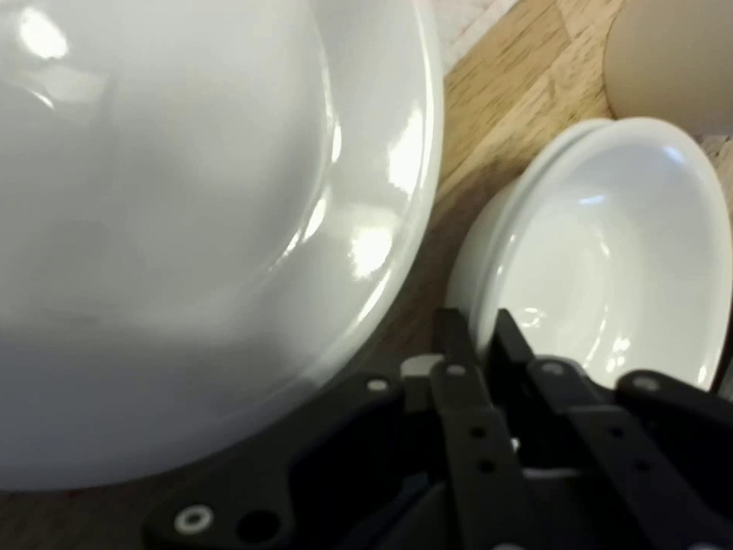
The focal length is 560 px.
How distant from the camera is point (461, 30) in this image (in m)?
0.19

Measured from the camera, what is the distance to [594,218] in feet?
0.70

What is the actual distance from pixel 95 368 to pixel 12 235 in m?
0.03

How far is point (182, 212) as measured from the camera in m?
0.14

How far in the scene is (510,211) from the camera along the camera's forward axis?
15.5 cm

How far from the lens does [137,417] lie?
12.9 centimetres

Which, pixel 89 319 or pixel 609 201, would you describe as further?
pixel 609 201

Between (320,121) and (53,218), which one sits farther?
(320,121)

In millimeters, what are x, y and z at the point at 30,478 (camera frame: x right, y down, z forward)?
(-68, 42, 115)

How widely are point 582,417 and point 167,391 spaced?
9.3 centimetres

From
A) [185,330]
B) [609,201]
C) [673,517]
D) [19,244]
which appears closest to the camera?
[673,517]

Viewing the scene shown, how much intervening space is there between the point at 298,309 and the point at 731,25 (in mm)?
189

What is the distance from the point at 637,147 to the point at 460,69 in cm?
6.6

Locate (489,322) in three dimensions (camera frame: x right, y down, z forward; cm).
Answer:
(3.4, 1.3, 15.3)

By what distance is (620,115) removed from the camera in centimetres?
25.6

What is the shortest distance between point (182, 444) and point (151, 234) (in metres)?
0.05

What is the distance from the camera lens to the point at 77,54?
121mm

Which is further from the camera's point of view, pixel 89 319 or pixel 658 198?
pixel 658 198

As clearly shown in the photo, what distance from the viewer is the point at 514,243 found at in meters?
0.15

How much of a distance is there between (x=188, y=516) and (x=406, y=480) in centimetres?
5.6

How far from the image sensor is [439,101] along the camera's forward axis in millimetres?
165

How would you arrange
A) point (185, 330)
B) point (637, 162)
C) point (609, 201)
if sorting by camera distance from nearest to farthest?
point (185, 330)
point (637, 162)
point (609, 201)

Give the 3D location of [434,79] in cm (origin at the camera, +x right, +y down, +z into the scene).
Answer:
(2.0, -5.7, 16.2)
